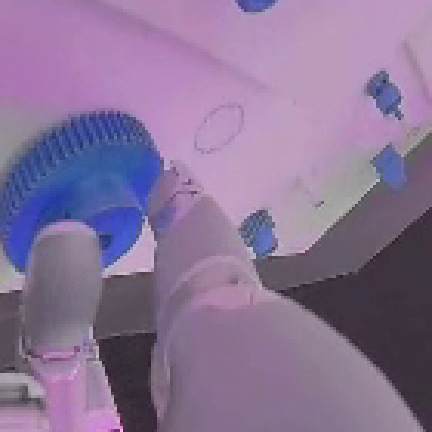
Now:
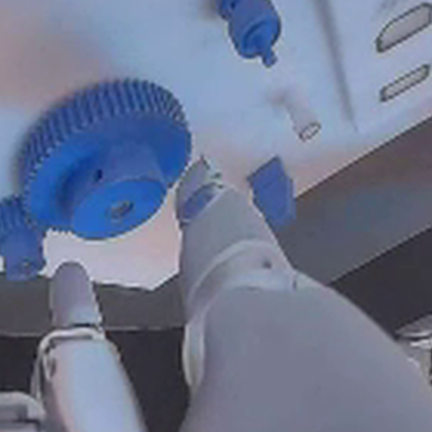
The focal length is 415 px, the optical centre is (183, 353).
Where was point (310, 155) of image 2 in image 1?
[408, 132]
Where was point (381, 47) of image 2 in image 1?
out of view
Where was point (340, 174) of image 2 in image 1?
[428, 138]
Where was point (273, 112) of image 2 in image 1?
[389, 123]
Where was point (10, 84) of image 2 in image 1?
[275, 155]
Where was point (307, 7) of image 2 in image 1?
[407, 71]
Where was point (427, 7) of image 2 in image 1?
out of view
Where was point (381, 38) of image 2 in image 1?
out of view
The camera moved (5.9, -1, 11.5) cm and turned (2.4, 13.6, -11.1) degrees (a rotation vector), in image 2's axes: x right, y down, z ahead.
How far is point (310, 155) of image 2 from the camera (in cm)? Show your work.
Same point in image 1: (408, 132)
Lens distortion: too large to triangulate
Depth by eye: about 20.5 cm
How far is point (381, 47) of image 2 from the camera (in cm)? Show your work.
Same point in image 1: out of view, so can't triangulate
Depth by eye: about 12.7 cm
